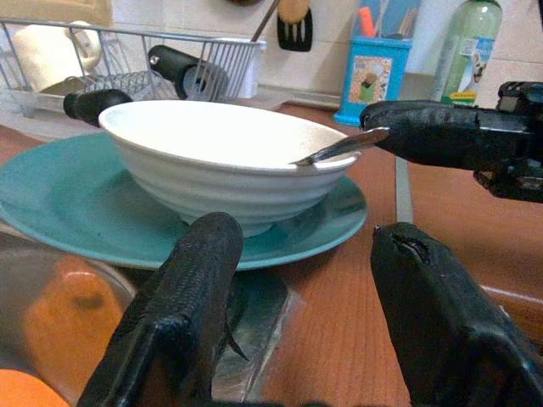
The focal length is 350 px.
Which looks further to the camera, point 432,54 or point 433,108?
point 432,54

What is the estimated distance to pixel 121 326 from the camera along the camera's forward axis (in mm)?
61

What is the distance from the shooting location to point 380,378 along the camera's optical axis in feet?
0.498

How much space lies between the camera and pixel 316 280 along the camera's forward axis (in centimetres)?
20.6

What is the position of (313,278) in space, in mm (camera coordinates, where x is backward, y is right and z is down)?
(-207, 24, 46)

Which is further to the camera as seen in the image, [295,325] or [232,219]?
[295,325]

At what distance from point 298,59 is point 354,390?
2.291 ft

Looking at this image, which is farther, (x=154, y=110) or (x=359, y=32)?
(x=359, y=32)

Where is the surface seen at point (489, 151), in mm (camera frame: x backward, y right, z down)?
(-172, 109, -26)

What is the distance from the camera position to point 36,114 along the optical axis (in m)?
0.404

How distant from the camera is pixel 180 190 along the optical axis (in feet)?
0.543

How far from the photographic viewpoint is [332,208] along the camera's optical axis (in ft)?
0.768

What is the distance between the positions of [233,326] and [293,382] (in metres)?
0.037

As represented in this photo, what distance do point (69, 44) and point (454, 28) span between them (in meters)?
0.578

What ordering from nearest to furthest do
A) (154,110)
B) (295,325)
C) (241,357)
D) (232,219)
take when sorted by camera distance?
(232,219), (241,357), (295,325), (154,110)

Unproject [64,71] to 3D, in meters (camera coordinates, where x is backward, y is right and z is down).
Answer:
(-0.428, -0.264, -0.166)

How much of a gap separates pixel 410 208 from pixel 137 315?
292mm

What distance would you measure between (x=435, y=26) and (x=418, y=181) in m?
0.385

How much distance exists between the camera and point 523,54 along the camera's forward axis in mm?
615

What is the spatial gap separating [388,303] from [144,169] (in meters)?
0.127

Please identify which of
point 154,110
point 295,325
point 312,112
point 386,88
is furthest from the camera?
point 312,112

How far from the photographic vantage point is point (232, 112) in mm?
289

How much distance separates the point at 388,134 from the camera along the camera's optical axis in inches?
6.23
